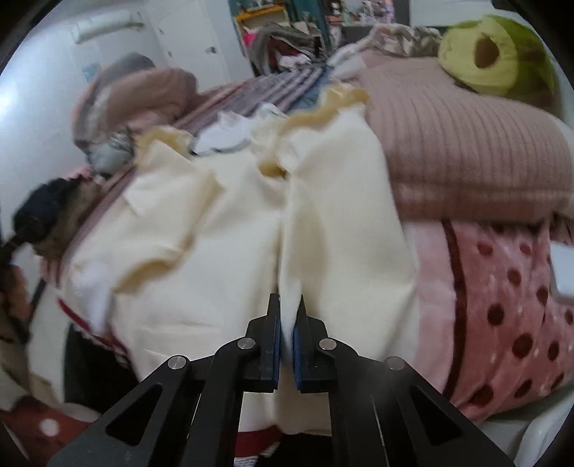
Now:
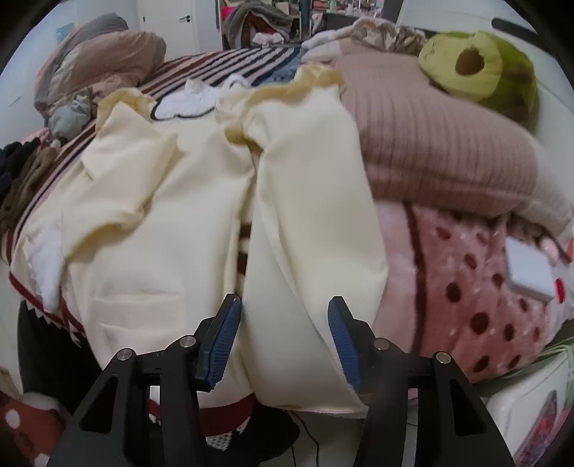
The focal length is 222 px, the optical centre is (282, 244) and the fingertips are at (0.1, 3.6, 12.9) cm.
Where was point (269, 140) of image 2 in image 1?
[301, 170]
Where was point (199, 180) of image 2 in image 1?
[237, 216]
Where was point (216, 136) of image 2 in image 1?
[252, 169]
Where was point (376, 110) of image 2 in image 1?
[402, 124]
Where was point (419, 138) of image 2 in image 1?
[449, 148]
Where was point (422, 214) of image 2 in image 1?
[462, 231]
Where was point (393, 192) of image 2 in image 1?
[430, 211]
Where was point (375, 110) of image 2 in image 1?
[402, 124]
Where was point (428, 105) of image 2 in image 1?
[454, 109]
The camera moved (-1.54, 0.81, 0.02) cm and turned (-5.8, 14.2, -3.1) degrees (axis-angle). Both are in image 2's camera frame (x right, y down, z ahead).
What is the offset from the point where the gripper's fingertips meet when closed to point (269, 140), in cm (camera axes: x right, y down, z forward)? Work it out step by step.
In image 1: (301, 170)
Lens distortion: too large to triangulate
Depth by eye: about 19.7 cm
Right of the camera: about -1.2 cm
Down from the camera: about -9.9 cm
From the fingertips = (right, down, depth) - fingertips = (-1.2, -9.9, 19.7) - (0.1, 3.6, 12.9) = (-1.3, -13.5, 6.8) cm
Would the fingertips close on that exact spot? no
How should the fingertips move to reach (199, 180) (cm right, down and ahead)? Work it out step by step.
In image 1: (237, 216)
Lens distortion: too large to triangulate
Depth by eye: about 20.5 cm
Right of the camera: about -8.3 cm
Down from the camera: about -6.4 cm
From the fingertips = (right, down, depth) - fingertips = (-8.3, -6.4, 20.5) - (0.1, 3.6, 12.9) = (-8.4, -10.0, 7.6) cm
Would the fingertips close on that exact spot? no
